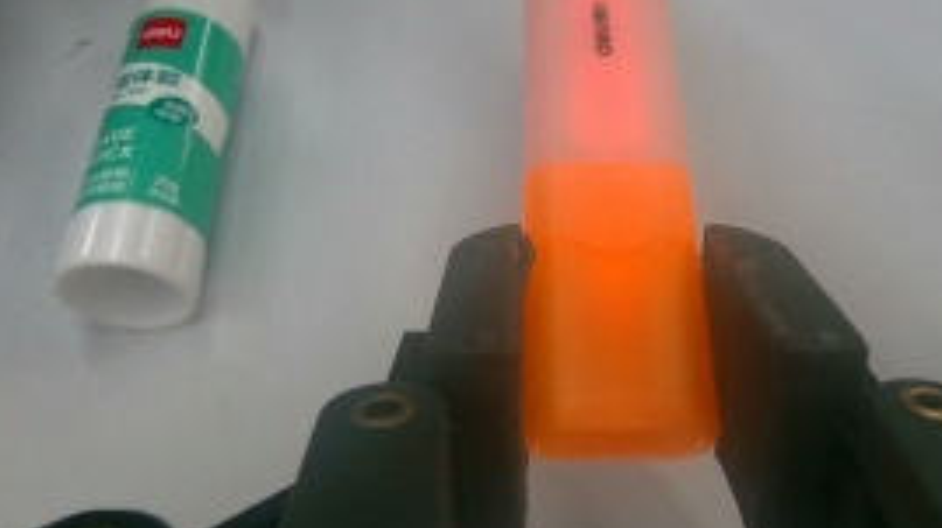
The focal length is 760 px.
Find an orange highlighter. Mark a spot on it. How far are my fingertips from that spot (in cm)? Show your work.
Where the fingertips would meet: at (619, 341), depth ≈ 11.2 cm
Orange highlighter: at (618, 379), depth ≈ 8.5 cm
Ahead = object depth - fingertip depth = 8.5 - 11.2 = -2.7 cm
Right of the fingertips ≈ -0.2 cm
Down from the fingertips ≈ 0.3 cm
Distance = √(ahead² + right² + down²) = √((-2.7)² + (-0.2)² + 0.3²) = 2.7 cm
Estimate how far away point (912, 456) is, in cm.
6.5
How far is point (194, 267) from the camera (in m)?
0.15
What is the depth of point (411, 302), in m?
0.16
